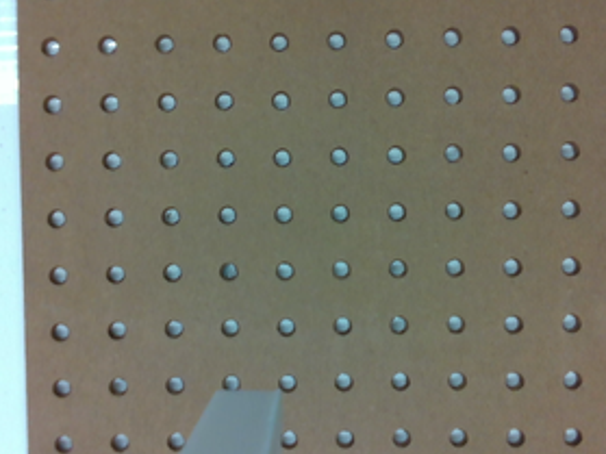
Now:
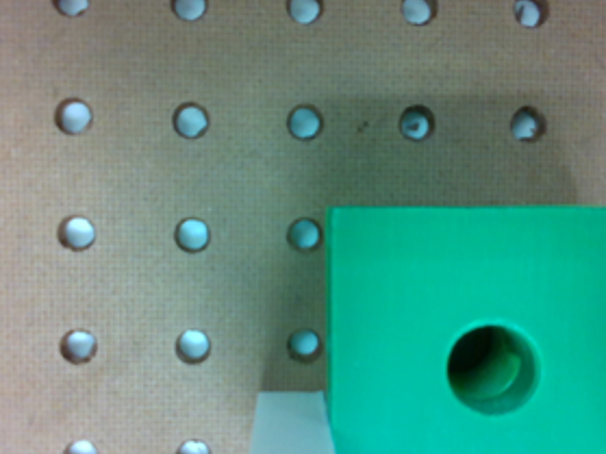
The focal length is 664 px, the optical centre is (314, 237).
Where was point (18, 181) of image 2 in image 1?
out of view
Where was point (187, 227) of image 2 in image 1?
out of view
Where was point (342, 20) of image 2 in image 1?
[591, 443]
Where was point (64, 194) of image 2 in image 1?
out of view
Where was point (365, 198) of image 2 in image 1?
out of view
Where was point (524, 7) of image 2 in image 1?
out of view
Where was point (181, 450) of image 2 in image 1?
out of view
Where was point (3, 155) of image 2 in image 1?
out of view
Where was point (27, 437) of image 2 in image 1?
out of view
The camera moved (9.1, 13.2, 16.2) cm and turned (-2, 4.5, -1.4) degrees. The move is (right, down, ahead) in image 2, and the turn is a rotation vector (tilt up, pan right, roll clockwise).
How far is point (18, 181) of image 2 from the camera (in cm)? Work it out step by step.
In image 1: out of view, so can't triangulate
Depth ≈ 14.7 cm
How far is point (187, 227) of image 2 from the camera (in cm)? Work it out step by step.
In image 1: out of view, so can't triangulate
Depth ≈ 15.1 cm
